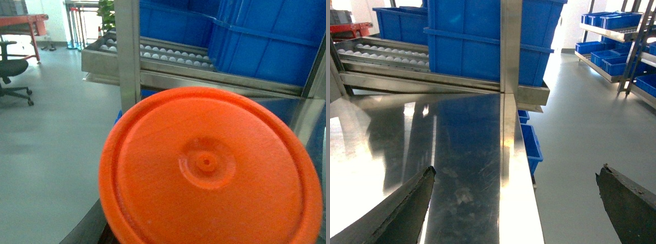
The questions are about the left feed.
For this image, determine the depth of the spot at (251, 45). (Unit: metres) Depth: 0.771 metres.
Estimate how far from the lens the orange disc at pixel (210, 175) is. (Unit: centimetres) The depth is 7.0 centimetres.
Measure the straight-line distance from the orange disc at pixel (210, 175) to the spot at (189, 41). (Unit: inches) Looks like 49.0 inches.
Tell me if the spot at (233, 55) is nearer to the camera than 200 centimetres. yes
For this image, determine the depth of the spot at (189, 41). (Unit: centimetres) 122.1 centimetres.
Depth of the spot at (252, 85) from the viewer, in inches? It's 31.1 inches away.
